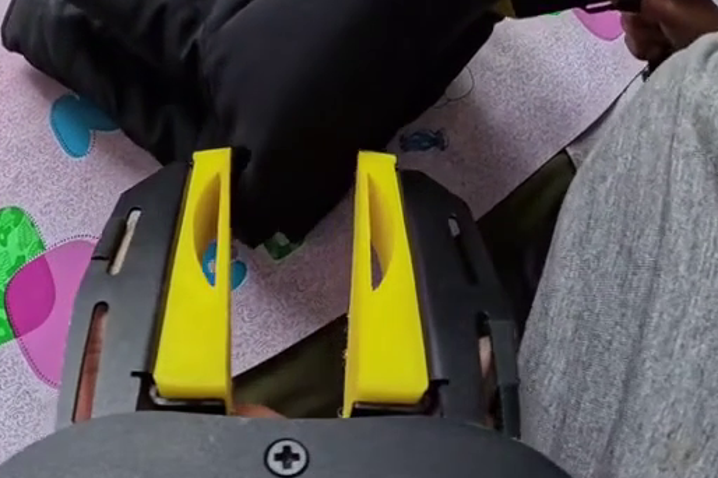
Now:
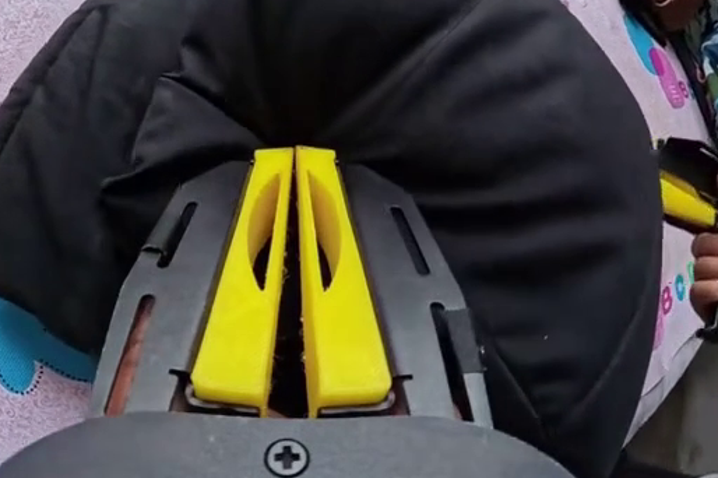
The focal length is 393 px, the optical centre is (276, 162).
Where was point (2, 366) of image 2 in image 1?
[69, 144]
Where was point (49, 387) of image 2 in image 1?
[102, 144]
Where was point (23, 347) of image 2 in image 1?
[80, 122]
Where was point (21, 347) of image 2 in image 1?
[79, 123]
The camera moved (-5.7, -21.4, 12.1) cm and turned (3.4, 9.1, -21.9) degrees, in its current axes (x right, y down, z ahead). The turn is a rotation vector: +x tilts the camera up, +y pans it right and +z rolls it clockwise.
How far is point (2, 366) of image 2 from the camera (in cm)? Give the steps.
Match in image 1: (69, 144)
Lens distortion: too large to triangulate
Depth by eye ≈ 19.8 cm
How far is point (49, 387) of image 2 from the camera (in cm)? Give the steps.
Match in image 1: (102, 144)
Lens distortion: too large to triangulate
Depth by eye ≈ 20.3 cm
